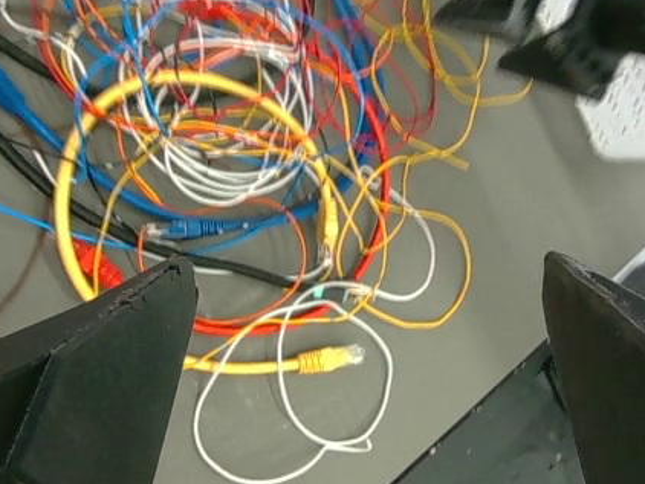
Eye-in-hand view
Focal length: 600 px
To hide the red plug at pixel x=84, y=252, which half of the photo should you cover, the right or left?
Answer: Left
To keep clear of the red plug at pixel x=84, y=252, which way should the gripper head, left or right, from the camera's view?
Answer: Right
